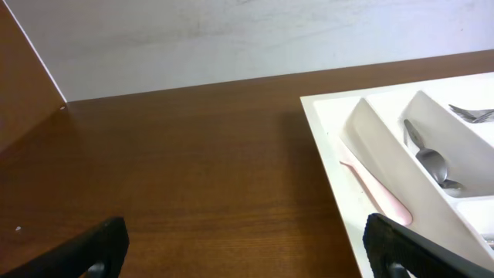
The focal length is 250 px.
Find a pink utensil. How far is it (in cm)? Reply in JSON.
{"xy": [391, 208], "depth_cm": 27.0}
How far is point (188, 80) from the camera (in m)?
0.619
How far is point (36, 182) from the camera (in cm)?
40.1
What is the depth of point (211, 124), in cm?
46.6
